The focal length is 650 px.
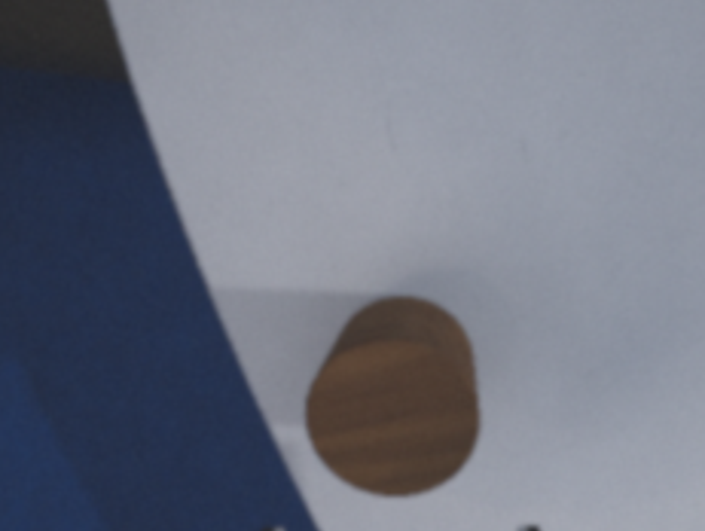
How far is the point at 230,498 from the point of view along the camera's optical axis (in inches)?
27.34

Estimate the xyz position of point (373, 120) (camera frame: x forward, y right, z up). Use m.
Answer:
(0.209, 0.006, 0.048)

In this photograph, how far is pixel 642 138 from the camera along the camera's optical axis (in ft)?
0.645

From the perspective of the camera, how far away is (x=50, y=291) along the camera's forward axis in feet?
1.728

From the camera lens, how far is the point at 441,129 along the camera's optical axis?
206 millimetres

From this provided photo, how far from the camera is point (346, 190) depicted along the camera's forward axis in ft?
0.704

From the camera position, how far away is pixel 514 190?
206mm

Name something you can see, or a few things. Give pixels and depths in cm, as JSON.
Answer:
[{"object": "cylinder", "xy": [395, 398], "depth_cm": 17.3}]

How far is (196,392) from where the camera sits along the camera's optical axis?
0.719 meters

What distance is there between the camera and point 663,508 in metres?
0.219

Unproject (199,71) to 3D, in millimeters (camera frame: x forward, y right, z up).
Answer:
(214, -54, 67)
